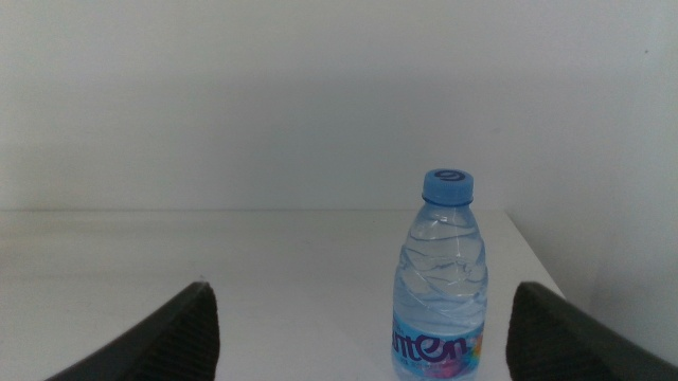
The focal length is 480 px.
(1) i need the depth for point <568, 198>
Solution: roughly 63.2 cm
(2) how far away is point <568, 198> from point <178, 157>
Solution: roughly 51.4 cm
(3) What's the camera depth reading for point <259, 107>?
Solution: roughly 59.6 cm
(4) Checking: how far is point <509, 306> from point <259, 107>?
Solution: roughly 36.4 cm
